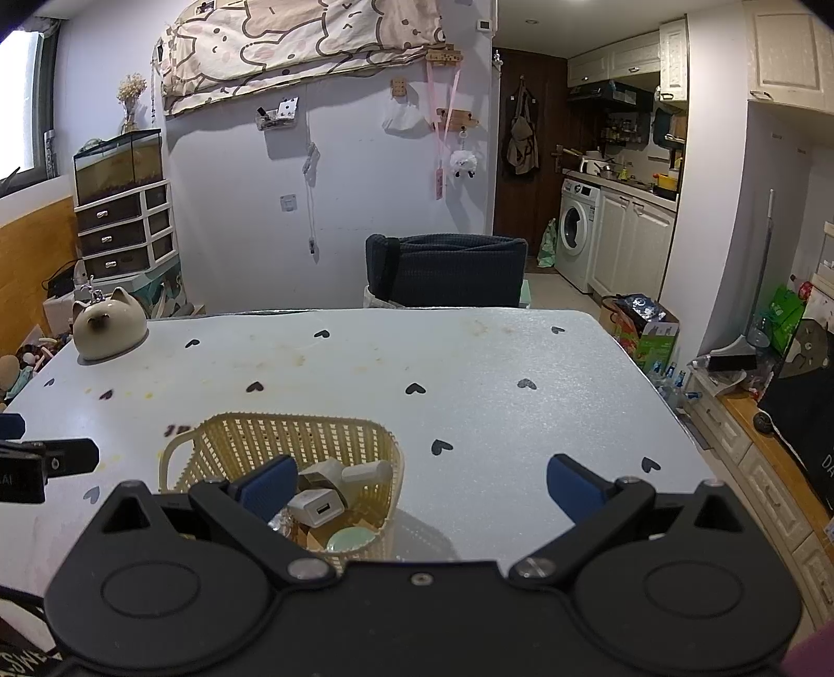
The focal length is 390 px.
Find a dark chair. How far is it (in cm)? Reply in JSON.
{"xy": [446, 271], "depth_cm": 86.3}
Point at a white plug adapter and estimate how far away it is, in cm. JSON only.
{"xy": [318, 508], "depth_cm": 30.4}
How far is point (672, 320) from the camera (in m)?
1.582
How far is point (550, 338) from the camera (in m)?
0.657
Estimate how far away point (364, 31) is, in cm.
84.4
